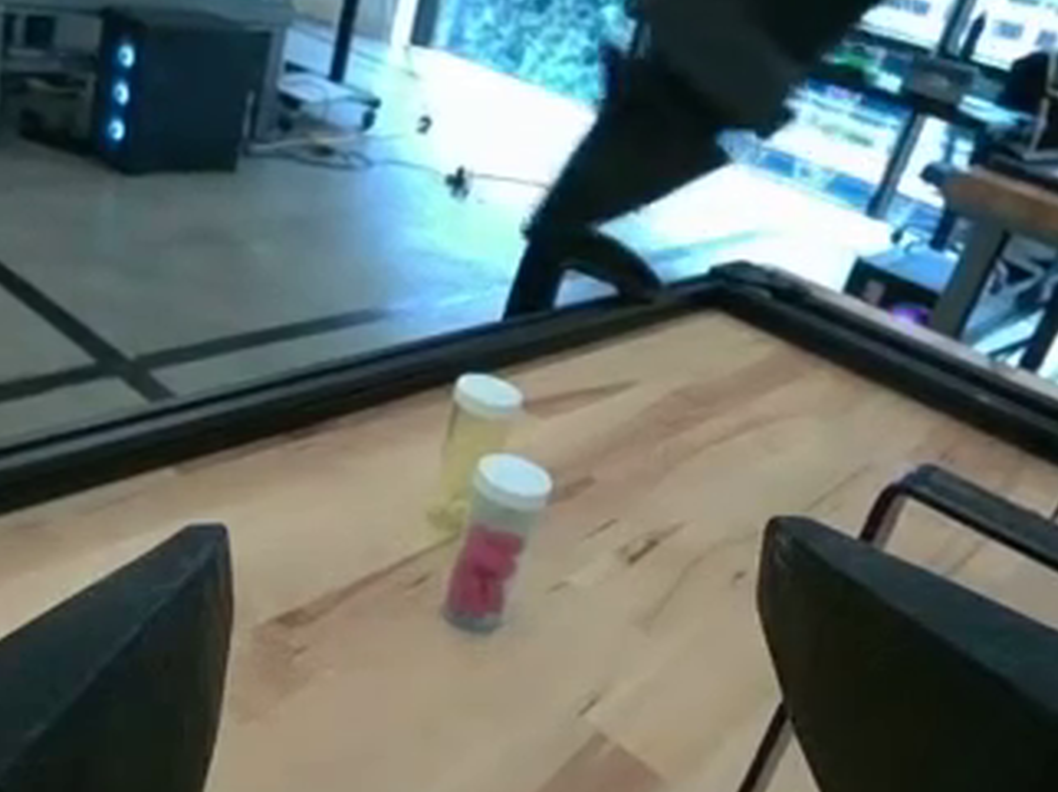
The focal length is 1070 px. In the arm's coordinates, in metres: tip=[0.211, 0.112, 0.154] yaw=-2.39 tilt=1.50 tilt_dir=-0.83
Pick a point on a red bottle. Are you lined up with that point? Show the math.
Red bottle: at (481, 566)
Spot straight below the gripper: below the picture
Error right in the picture ≈ 0.055 m
Error up in the picture ≈ 0.230 m
Picture right, in the arm's axes = (cos(yaw), sin(yaw)) = (cos(-2.39), sin(-2.39)) = (-0.731, -0.683)
Picture up, in the arm's axes = (-sin(yaw), cos(yaw)) = (0.683, -0.731)
Move = error right × picture right + error up × picture up = 0.055 × (-0.731, -0.683) + 0.230 × (0.683, -0.731) = (0.117, -0.206) m
New position = tip + move = (0.211, 0.112) + (0.117, -0.206) = (0.328, -0.094) m
Distance to move = √(0.117² + (-0.206)²) = 0.237 m
Lined up (within 0.02 m)? 0.237 ≥ 0.02, so no
